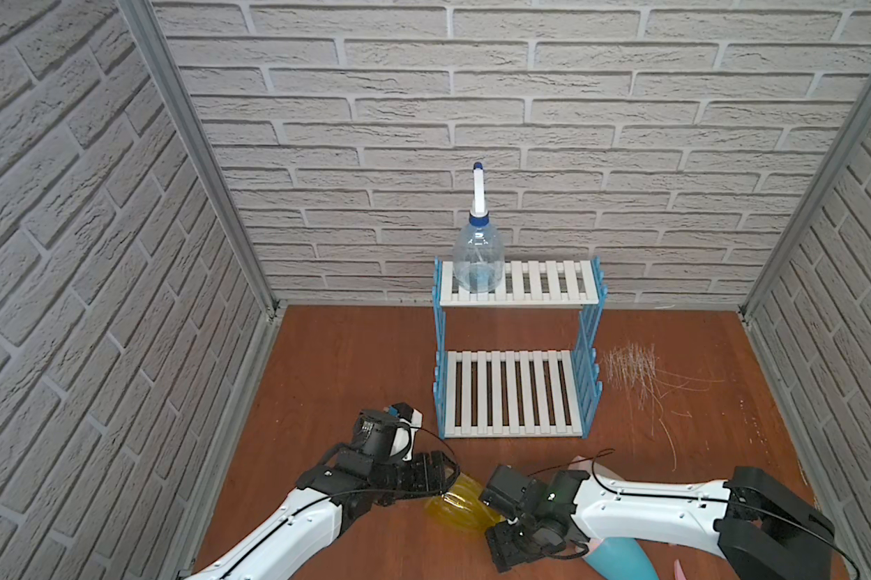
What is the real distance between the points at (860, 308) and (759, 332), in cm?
34.4
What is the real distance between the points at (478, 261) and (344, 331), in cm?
44.1
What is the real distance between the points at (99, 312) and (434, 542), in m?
0.617
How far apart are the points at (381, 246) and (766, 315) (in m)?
0.927
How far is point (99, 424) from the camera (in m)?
0.719
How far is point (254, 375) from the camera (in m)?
1.130
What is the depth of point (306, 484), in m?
0.601
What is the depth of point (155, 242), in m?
0.838
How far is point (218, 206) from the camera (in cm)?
102.2
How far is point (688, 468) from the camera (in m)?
0.967
